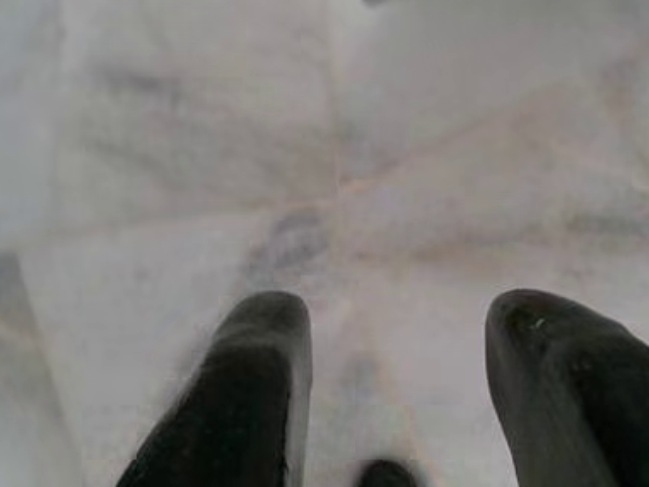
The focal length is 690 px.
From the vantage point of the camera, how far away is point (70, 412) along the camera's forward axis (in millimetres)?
699

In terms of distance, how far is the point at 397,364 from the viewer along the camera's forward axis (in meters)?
0.66

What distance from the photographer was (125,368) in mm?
700

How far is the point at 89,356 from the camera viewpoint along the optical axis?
70.9cm

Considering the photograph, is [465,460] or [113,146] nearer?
[465,460]

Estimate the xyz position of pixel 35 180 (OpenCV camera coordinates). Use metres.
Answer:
(-0.331, -0.072, 0.774)

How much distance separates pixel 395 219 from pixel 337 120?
12.3cm

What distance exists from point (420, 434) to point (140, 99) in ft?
1.53

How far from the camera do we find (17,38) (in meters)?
0.82

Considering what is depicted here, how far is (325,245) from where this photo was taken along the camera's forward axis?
27.45 inches

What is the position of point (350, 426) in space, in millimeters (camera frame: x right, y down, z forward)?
(24, 174, 656)

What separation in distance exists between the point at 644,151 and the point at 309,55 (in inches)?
13.79

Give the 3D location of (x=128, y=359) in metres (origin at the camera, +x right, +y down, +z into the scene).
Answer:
(-0.203, 0.120, 0.701)

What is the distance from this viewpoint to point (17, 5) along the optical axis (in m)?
0.83

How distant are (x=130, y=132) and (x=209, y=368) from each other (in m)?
0.73

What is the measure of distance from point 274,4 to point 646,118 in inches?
15.95

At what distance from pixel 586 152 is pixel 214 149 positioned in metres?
0.38

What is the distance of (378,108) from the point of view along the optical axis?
719 millimetres

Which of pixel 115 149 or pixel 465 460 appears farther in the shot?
pixel 115 149

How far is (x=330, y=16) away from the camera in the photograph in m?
0.75
